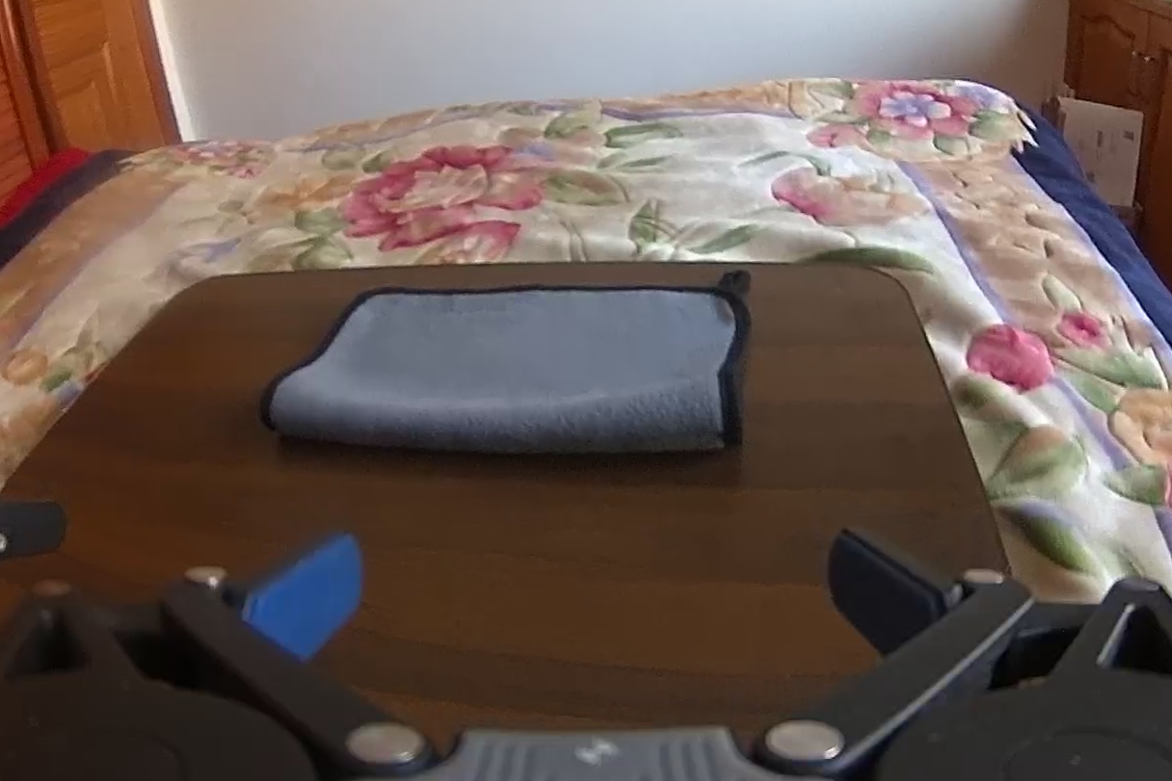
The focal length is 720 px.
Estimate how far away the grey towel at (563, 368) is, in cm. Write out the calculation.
True size ≈ 29.7 cm
Endpoints: (274, 381), (739, 361)
Apparent size = √((739 - 274)² + (381 - 361)²) = 465 px
Distance from the camera = focal length × true size / apparent size = 720 × 29.7 / 465 = 46.0 cm
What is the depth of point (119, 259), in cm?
72.0
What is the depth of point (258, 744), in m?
0.05
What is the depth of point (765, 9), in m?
1.52
